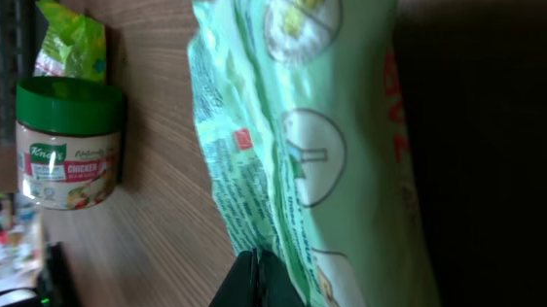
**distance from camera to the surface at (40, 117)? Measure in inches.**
7.6in

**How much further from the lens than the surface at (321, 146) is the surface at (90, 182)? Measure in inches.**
6.5in

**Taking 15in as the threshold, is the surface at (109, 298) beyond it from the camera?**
No

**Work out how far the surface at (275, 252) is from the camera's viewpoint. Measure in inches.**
3.5in

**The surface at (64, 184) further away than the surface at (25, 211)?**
No

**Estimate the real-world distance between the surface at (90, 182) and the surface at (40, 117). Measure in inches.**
2.1in

